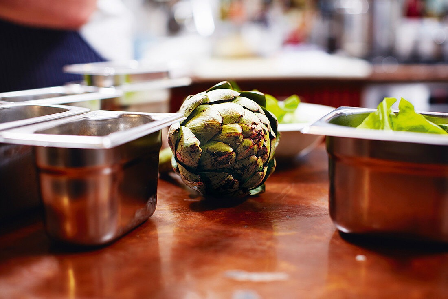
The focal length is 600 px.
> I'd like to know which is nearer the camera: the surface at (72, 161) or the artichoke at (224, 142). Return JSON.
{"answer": "surface at (72, 161)"}
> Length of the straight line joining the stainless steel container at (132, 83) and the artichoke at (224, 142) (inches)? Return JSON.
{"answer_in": 11.0}
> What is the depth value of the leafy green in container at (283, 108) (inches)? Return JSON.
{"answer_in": 29.4}
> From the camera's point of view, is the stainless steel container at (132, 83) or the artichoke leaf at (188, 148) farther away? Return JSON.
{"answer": "stainless steel container"}
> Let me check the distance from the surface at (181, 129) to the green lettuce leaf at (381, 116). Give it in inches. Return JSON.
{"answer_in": 7.1}
